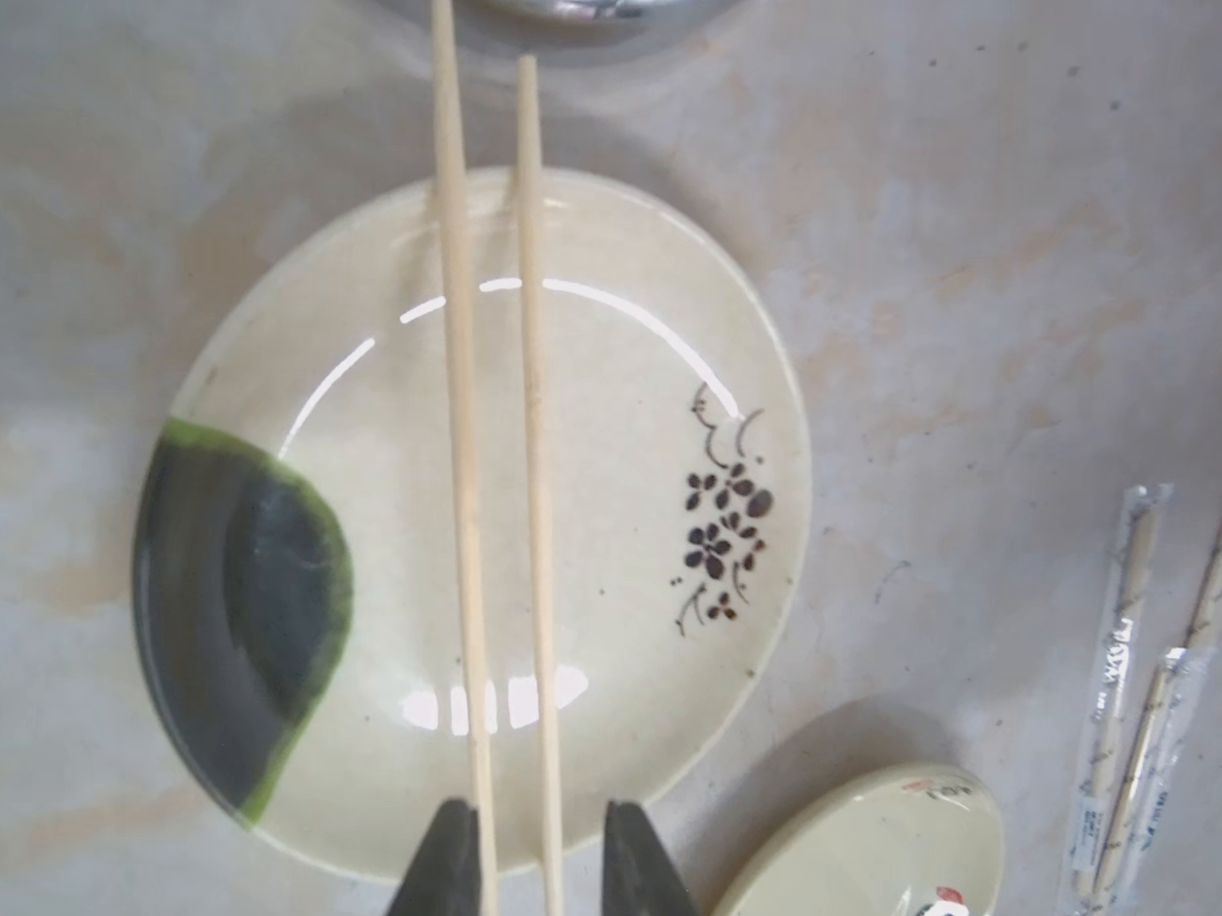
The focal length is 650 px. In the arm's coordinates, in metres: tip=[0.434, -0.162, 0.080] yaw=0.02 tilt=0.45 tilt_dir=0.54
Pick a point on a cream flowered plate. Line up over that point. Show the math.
Cream flowered plate: pixel (628, 644)
Going straight down, the gripper lands at: (418, 624)
Offset right in the picture ≈ 0.056 m
Offset up in the picture ≈ -0.016 m
Picture right, in the arm's axes = (cos(yaw), sin(yaw)) = (cos(0.02), sin(0.02)) = (1.000, 0.020)
Picture up, in the arm's axes = (-sin(yaw), cos(yaw)) = (-0.020, 1.000)
Move = offset right × picture right + offset up × picture up = 0.056 × (1.000, 0.020) + (-0.016) × (-0.020, 1.000) = (0.056, -0.015) m
Goal = tip + move = (0.434, -0.162) + (0.056, -0.015) = (0.490, -0.177) m
Length of the move = √(0.056² + (-0.015)²) = 0.058 m
Lined up already (within 0.02 m)? 0.058 ≥ 0.02, so no
